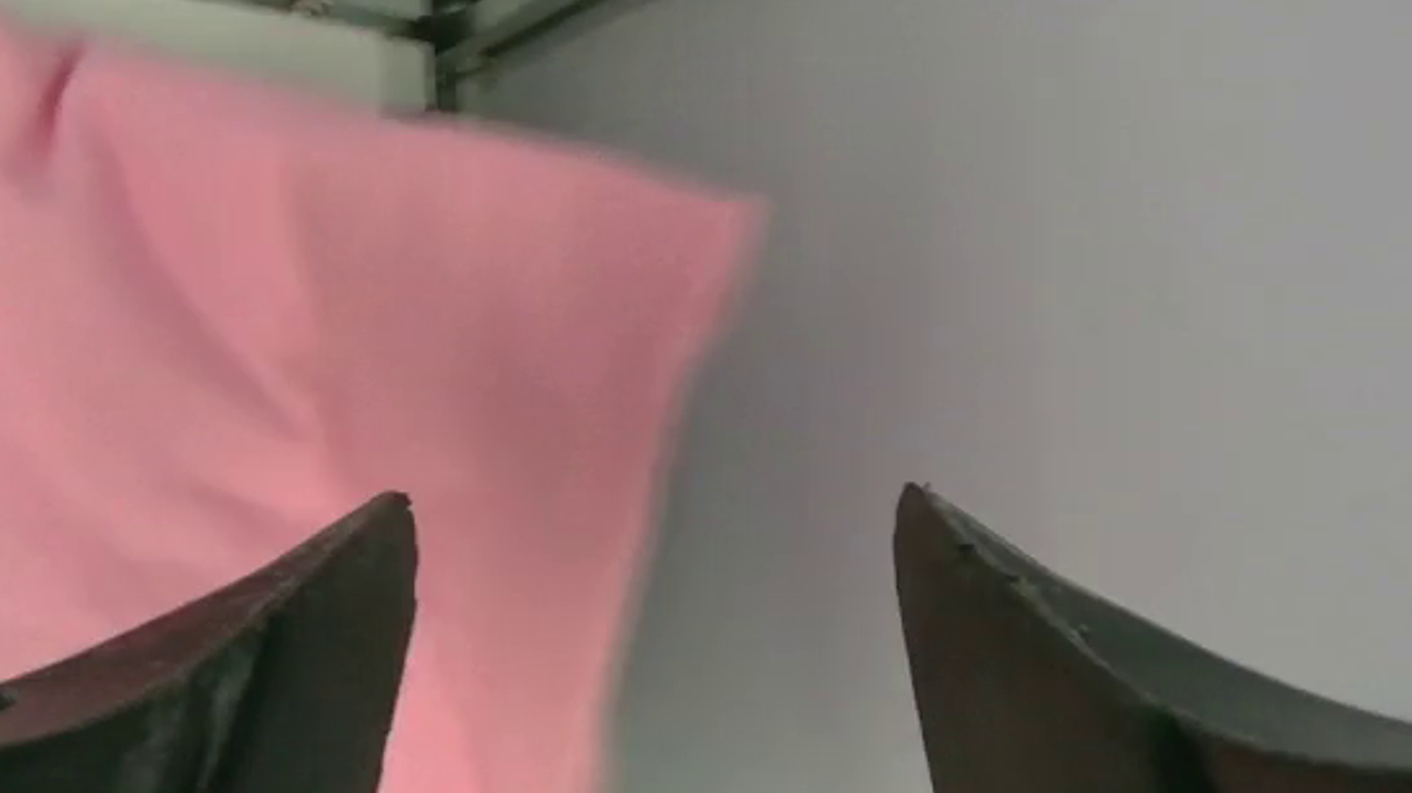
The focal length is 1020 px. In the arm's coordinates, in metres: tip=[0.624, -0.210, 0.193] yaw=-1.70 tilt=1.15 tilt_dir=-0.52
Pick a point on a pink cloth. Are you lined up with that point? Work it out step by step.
Pink cloth: at (180, 309)
Spot straight below the gripper: (312, 512)
Gap right in the image ≈ -0.035 m
Gap up in the image ≈ 0.046 m
Image right, in the arm's axes = (cos(yaw), sin(yaw)) = (cos(-1.70), sin(-1.70)) = (-0.129, -0.992)
Image up, in the arm's axes = (-sin(yaw), cos(yaw)) = (0.992, -0.129)
Move = gap right × image right + gap up × image up = -0.035 × (-0.129, -0.992) + 0.046 × (0.992, -0.129) = (0.050, 0.029) m
Goal = tip + move = (0.624, -0.210) + (0.050, 0.029) = (0.674, -0.181) m
Length of the move = √(0.050² + 0.029²) = 0.058 m
Lined up (within 0.02 m)? 0.058 ≥ 0.02, so no
